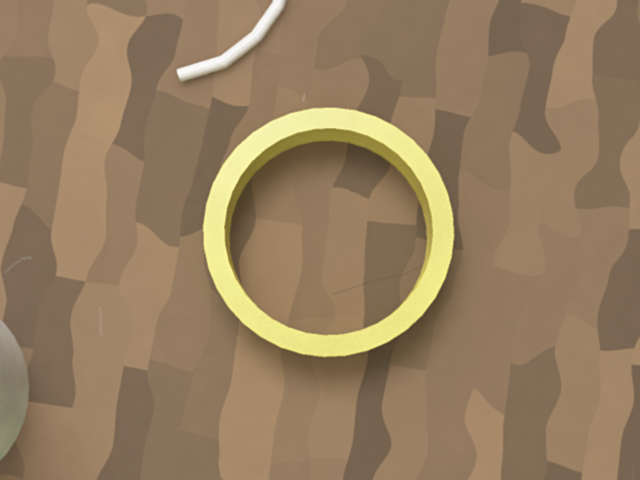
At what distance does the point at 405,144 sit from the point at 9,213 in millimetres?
155

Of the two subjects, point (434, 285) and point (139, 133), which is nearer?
point (434, 285)

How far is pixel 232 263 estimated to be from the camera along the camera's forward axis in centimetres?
43.7

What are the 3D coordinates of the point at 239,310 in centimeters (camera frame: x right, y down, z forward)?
(-2.9, 2.5, 41.3)

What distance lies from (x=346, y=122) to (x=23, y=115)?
12.8 cm

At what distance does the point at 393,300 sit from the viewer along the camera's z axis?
43.8 centimetres

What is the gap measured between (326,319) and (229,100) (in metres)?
0.093

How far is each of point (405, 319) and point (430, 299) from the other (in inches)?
0.46

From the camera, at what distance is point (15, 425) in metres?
0.423

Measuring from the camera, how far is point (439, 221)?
1.367ft

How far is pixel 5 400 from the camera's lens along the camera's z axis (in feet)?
1.321

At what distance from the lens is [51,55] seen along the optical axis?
44.8cm

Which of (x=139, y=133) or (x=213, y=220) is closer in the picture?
(x=213, y=220)

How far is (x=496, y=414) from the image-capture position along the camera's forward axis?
433mm

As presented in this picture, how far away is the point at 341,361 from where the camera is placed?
1.428ft

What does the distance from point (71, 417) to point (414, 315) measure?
0.136 m

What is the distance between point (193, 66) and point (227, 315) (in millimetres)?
97

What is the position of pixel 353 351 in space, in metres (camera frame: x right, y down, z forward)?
(0.012, 0.040, 0.412)

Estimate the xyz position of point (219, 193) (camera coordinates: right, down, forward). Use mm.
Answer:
(-37, -17, 418)

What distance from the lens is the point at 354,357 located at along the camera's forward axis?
0.435 meters
